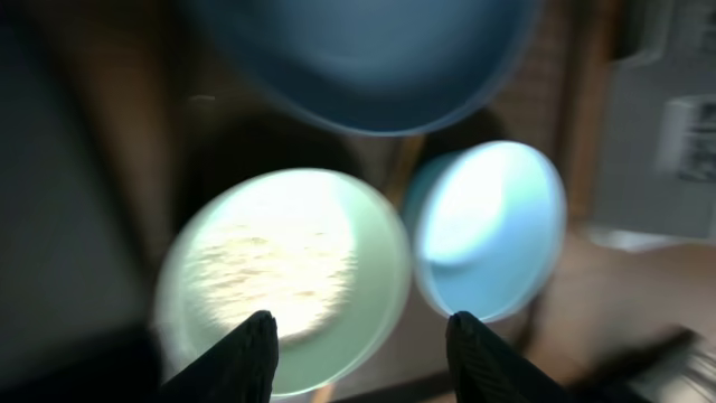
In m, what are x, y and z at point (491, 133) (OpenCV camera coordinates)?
(0.100, -0.052, 0.277)

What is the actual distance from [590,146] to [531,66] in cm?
10.6

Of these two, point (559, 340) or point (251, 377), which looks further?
point (559, 340)

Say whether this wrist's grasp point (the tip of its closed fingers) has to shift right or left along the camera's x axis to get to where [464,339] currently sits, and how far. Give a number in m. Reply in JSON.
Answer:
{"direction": "right", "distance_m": 0.023}

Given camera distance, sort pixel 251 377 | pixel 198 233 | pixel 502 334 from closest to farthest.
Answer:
pixel 251 377 → pixel 198 233 → pixel 502 334

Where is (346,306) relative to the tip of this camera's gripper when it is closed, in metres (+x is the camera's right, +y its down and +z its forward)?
(-0.008, 0.032, 0.135)

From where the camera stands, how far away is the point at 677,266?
1.476 ft

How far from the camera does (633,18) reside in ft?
1.022

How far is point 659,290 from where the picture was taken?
44.0 centimetres

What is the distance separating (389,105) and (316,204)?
71 mm

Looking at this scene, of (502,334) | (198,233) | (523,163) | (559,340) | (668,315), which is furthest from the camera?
(668,315)

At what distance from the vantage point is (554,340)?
14.30 inches

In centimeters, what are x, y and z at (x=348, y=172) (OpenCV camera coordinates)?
(-0.8, -1.9, 23.2)

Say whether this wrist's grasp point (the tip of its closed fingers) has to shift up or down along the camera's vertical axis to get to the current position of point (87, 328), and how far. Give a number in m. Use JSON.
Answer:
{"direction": "down", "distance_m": 0.031}

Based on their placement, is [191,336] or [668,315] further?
[668,315]

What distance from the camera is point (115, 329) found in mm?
191

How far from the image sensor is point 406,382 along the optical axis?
11.23 inches

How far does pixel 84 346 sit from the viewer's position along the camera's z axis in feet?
0.609

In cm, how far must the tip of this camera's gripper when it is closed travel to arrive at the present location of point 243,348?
3.0

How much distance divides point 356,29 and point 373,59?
0.020 m

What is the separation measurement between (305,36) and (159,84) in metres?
0.081

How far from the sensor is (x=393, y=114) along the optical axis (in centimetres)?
20.0

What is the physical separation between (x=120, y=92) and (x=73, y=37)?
0.091ft

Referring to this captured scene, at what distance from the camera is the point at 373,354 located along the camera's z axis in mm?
266

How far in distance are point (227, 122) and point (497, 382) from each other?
0.181m

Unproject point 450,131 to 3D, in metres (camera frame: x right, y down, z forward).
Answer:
(0.064, -0.051, 0.260)

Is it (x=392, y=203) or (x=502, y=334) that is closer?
(x=392, y=203)
